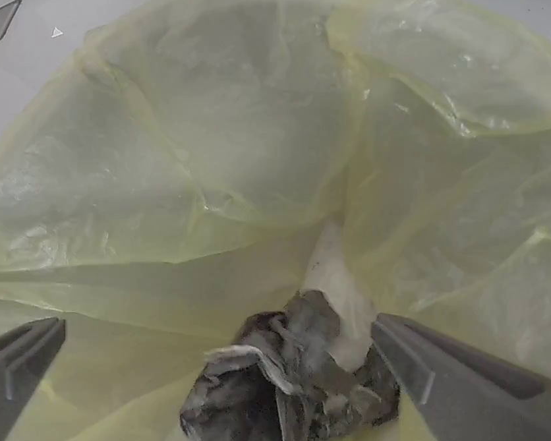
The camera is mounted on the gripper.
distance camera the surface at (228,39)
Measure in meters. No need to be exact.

0.10 m

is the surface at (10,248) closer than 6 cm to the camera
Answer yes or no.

no

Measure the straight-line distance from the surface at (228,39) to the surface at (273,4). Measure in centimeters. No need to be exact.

2 cm

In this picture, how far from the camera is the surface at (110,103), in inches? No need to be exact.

5 in

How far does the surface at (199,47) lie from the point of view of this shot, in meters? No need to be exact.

0.11 m

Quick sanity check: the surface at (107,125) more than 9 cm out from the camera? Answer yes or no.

yes

